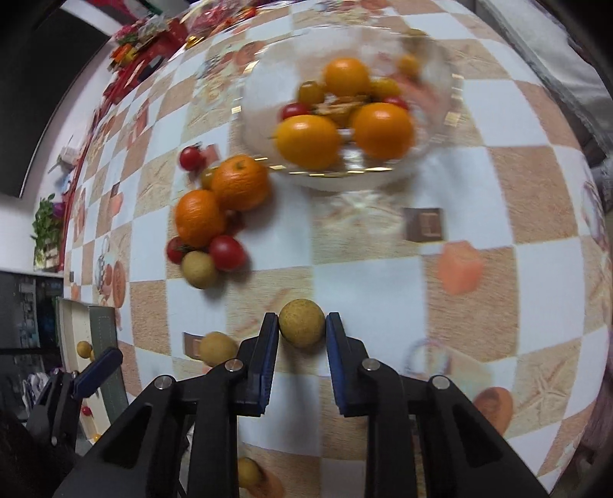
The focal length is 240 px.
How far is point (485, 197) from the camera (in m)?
0.10
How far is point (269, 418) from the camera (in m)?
0.13
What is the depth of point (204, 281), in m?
0.14
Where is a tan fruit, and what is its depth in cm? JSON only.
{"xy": [301, 317], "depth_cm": 11.0}
